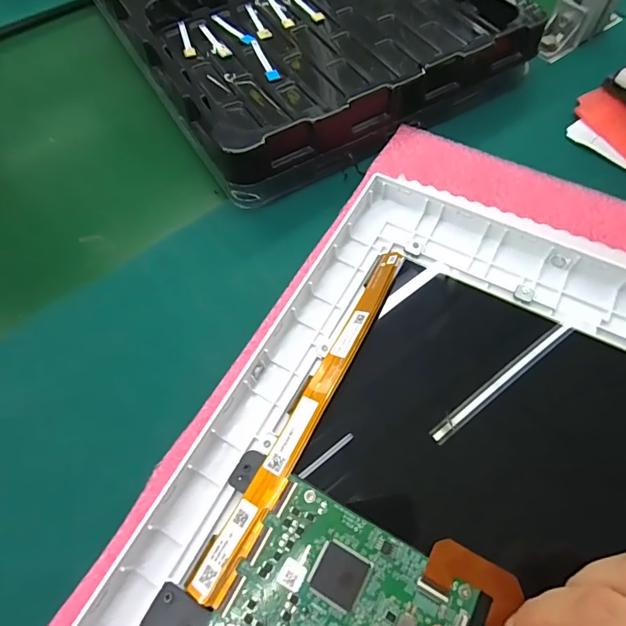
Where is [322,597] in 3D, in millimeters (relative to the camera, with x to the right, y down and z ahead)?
(4, 122, 182)

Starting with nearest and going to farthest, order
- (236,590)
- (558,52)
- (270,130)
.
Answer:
(236,590) < (270,130) < (558,52)

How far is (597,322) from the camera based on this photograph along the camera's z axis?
0.242 m

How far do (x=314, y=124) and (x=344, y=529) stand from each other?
0.260 m

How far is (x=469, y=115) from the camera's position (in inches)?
15.24

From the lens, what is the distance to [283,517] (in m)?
0.197

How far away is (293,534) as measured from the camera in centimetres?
19.4

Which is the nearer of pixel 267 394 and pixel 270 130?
pixel 267 394

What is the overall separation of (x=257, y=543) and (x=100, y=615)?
7.6 centimetres

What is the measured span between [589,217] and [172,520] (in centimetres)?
32.0

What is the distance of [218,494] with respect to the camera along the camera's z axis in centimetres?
20.8

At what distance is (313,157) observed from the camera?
1.076 feet

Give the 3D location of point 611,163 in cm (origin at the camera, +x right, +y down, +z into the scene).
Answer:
(24.0, -12.0, 34.3)

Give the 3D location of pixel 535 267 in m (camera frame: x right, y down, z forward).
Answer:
(0.136, -0.028, 0.261)

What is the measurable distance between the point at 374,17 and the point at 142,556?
18.45 inches

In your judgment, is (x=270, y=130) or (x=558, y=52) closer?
(x=270, y=130)

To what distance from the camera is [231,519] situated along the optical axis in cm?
20.1

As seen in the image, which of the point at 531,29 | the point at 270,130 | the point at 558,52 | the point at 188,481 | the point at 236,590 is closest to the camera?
the point at 236,590

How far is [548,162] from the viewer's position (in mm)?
355

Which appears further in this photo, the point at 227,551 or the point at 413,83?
the point at 413,83

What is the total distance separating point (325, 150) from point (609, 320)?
22.0 centimetres

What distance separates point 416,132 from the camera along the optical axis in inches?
13.30

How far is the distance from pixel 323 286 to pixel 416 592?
0.162m
